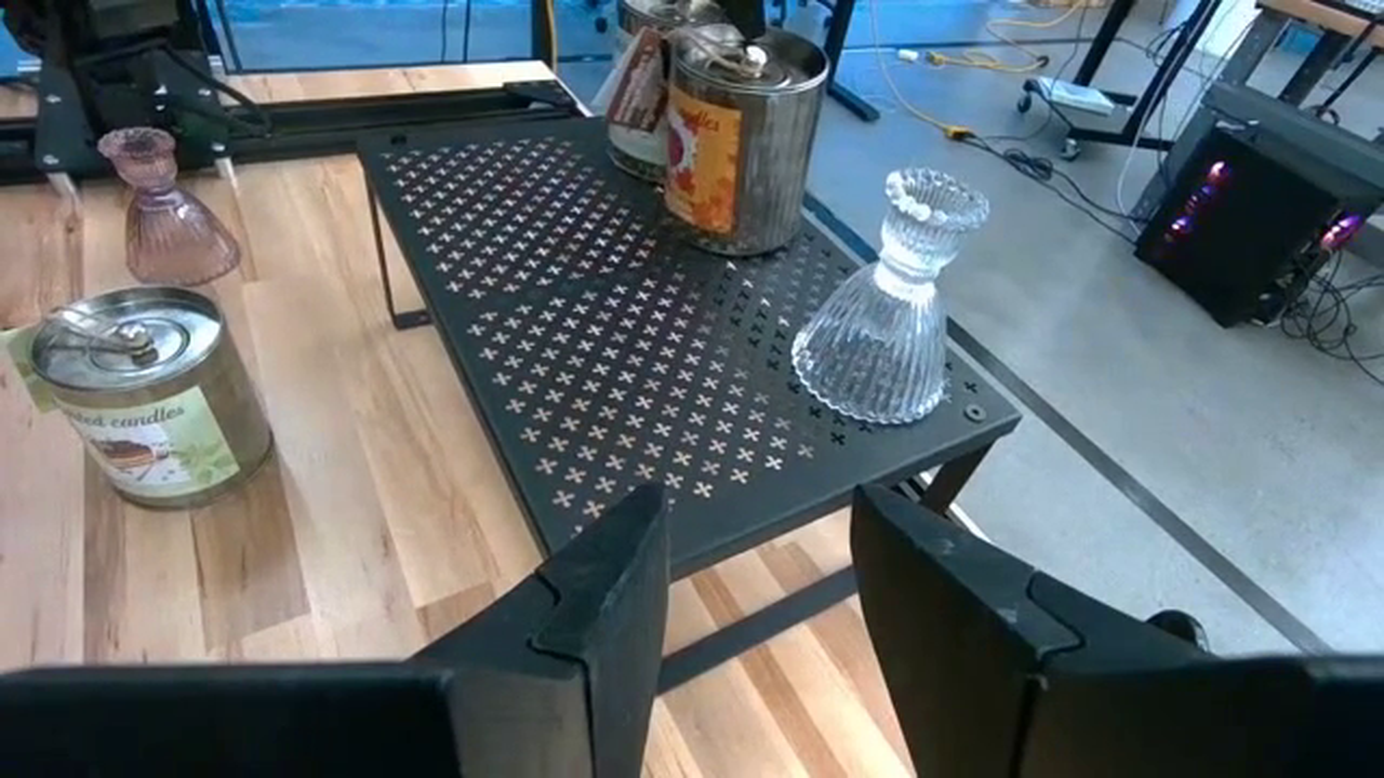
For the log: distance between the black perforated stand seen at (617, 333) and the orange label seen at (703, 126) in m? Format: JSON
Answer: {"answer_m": 0.106}
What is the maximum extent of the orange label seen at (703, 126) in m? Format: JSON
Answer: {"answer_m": 0.060}
